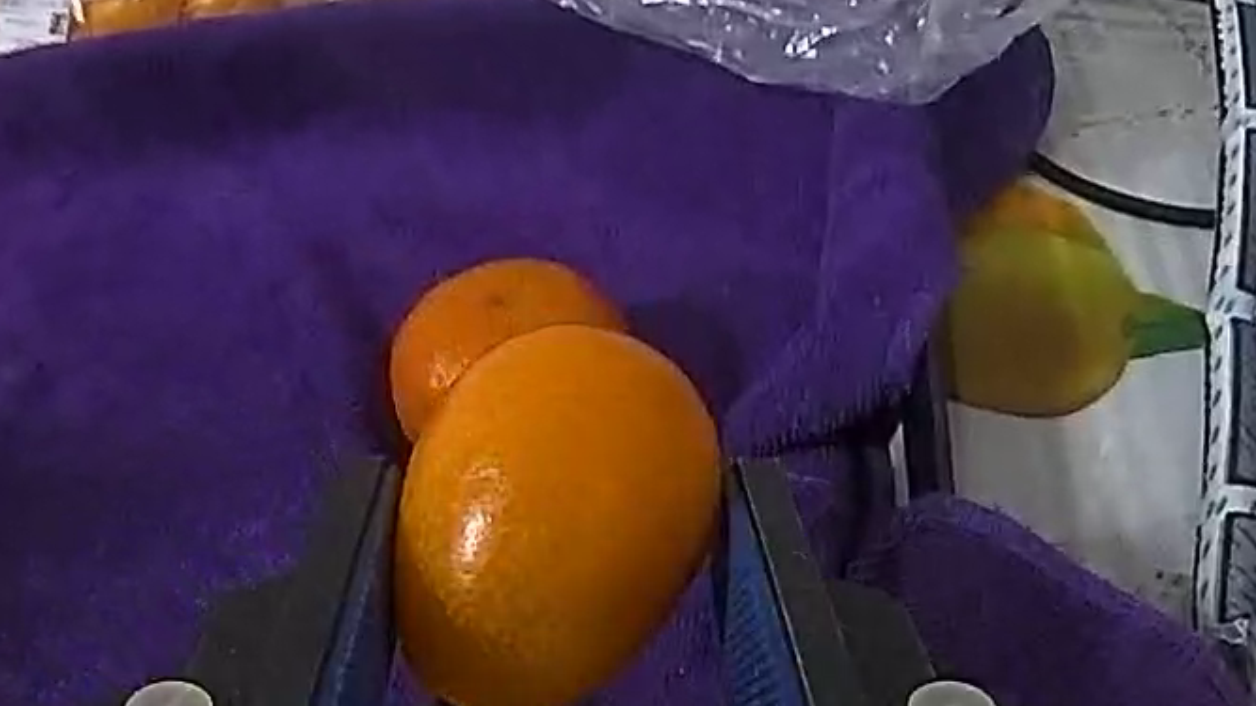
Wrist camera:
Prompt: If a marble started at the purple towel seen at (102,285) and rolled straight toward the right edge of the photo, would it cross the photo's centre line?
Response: yes

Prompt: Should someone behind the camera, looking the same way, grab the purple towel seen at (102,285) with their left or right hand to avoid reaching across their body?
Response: left

